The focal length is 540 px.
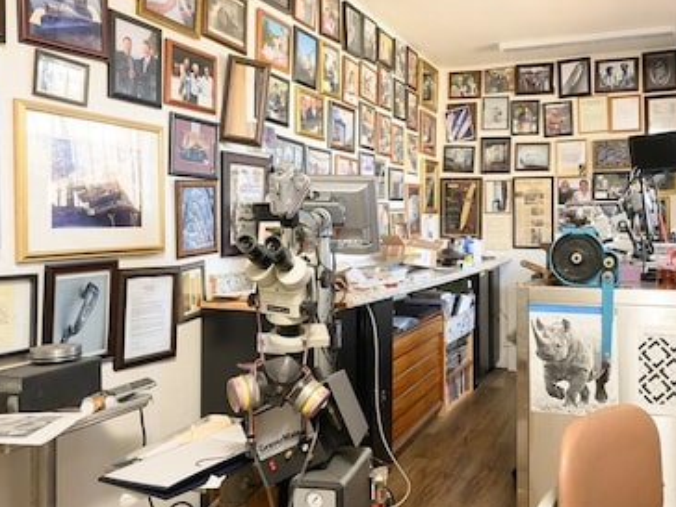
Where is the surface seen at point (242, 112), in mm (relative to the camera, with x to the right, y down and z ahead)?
(-423, -650, 2515)

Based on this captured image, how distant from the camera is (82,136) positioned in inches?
73.2

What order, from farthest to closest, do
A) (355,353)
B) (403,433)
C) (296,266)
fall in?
(403,433), (355,353), (296,266)

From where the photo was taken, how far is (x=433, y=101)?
479cm

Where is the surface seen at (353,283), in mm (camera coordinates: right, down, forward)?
(100, 155, 2897)

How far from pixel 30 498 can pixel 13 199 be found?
33.4 inches

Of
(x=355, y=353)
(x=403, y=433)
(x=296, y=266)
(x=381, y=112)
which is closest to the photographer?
(x=296, y=266)

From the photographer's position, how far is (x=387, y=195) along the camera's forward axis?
399cm

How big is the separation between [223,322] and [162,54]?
3.56 feet

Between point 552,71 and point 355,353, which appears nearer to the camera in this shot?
point 355,353

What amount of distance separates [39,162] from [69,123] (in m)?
0.17

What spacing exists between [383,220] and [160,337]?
2129mm

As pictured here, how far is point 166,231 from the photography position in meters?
2.18

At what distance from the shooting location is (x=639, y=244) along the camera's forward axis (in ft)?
7.91

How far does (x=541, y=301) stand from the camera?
1.95 meters

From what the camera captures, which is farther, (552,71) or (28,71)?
(552,71)

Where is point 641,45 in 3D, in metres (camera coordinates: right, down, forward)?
(2.39, -1.63, 3.92)

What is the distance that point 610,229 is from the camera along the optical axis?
2248 mm

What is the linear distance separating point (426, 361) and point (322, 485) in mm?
1987

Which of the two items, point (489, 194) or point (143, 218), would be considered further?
point (489, 194)

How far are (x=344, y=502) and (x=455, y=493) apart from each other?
1.45m

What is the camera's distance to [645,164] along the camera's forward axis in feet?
11.2

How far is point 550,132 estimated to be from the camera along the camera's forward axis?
4.45m
